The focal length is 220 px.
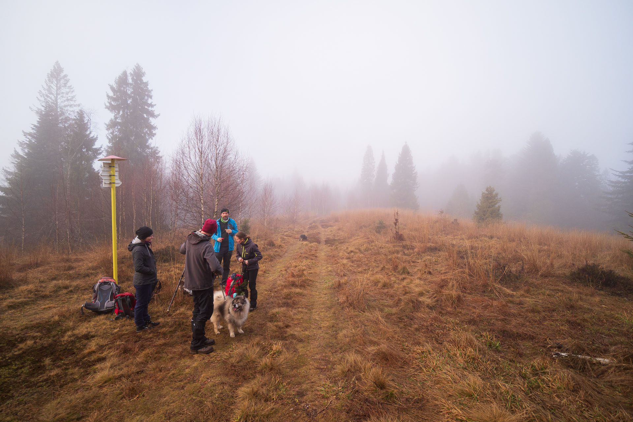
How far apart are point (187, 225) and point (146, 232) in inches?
444

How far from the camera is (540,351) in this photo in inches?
135

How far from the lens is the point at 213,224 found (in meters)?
4.10

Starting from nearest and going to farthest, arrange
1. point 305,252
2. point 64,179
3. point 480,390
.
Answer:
1. point 480,390
2. point 305,252
3. point 64,179

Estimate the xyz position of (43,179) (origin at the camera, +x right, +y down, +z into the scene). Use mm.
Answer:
(-20473, -2385, 16203)

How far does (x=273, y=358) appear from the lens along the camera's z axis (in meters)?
3.63

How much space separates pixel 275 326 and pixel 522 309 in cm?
547

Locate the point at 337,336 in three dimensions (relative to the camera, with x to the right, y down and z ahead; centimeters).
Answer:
(42, 259, 445)

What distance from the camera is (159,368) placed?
11.1 ft

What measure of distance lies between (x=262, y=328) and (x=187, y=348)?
4.59 feet

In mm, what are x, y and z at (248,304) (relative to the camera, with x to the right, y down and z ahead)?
(-1448, 2005, 4621)

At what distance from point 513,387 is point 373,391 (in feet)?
5.66

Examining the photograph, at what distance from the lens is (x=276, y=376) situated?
3236 millimetres

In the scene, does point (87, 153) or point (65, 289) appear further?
point (87, 153)

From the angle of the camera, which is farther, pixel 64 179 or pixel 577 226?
pixel 577 226

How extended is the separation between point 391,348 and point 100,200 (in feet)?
60.4

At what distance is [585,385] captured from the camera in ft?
8.61

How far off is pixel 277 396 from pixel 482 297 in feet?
17.5

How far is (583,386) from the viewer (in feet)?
8.57

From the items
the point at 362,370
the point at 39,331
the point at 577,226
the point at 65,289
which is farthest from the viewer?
the point at 577,226

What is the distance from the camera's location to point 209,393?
9.61ft

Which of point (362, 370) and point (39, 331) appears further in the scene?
point (39, 331)

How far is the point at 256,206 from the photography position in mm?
24656
